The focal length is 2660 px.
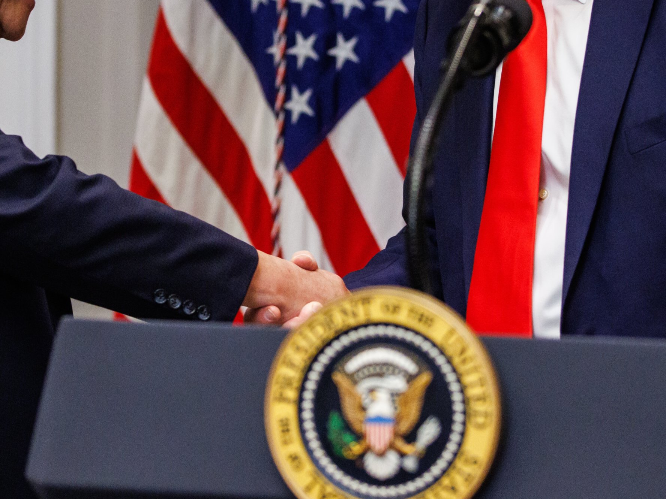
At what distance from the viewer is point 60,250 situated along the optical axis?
2875 millimetres

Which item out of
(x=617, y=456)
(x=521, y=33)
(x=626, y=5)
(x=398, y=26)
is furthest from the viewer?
(x=398, y=26)

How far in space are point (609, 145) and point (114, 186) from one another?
2.08 ft

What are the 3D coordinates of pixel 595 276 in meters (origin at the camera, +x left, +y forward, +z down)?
(-0.27, 2.70, 0.03)

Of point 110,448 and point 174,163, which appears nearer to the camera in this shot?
point 110,448

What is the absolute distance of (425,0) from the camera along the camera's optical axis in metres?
3.51

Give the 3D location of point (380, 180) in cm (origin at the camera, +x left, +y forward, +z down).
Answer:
(-10, 537, -14)

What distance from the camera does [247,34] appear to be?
5.43 m

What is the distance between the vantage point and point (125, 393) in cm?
151

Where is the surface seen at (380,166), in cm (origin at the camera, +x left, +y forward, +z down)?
(-9, 536, -17)

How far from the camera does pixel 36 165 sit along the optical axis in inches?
114

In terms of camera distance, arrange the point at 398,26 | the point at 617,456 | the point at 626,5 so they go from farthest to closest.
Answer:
the point at 398,26 > the point at 626,5 > the point at 617,456

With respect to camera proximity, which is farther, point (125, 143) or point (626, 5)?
point (125, 143)

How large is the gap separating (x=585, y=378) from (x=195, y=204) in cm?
413

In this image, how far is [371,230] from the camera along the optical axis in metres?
5.38

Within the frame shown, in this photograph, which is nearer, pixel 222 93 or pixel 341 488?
pixel 341 488

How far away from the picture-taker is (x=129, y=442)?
1.50 meters

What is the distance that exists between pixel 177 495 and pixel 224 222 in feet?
13.4

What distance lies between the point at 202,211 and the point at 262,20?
42 cm

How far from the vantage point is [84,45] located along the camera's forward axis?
5.99 meters

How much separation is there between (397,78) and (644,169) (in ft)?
8.87

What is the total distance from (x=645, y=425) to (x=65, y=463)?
0.34 metres

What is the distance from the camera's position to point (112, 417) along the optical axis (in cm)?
151
